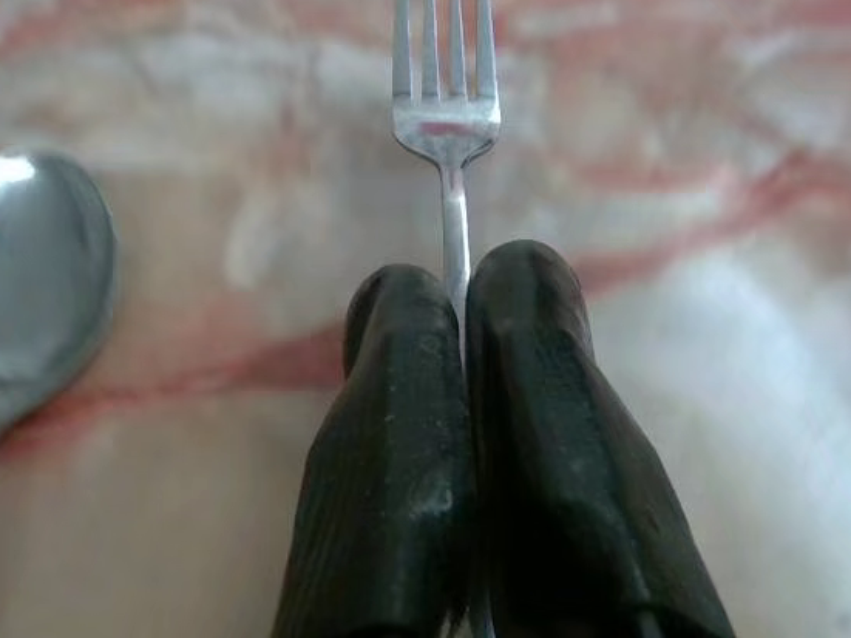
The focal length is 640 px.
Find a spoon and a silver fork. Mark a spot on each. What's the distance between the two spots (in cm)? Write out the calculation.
Spoon: pixel (16, 268), depth ≈ 12.8 cm
Silver fork: pixel (448, 128), depth ≈ 14.5 cm
Offset in the image plane ≈ 9.4 cm
Depth offset = 14.5 - 12.8 = 1.7 cm
Distance = √(offset in the image plane² + depth offset²) = √(9.4² + 1.7²) = 9.6 cm
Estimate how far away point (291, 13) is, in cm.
21.6
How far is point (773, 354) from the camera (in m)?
0.12
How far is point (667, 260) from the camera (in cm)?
13.9
